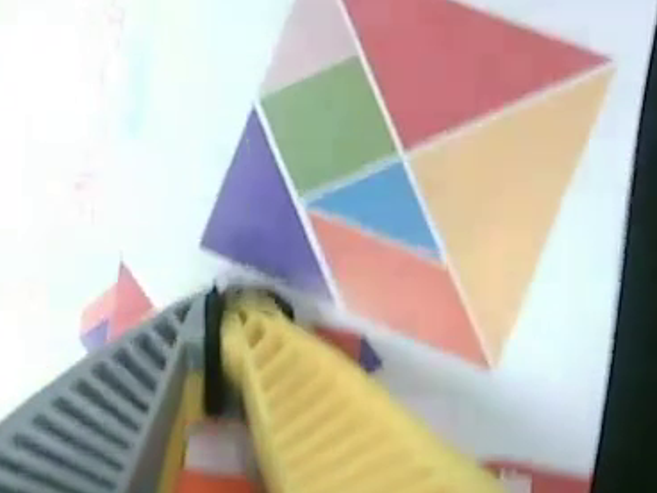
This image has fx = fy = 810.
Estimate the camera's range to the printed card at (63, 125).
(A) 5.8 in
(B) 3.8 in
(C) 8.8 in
A
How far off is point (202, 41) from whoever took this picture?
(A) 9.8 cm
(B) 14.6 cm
B
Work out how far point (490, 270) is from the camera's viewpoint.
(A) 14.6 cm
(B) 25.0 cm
A
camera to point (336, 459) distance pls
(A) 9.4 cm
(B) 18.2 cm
A
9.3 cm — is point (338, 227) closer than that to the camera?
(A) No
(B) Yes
A
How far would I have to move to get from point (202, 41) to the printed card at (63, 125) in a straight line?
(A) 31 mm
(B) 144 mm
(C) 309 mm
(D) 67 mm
A
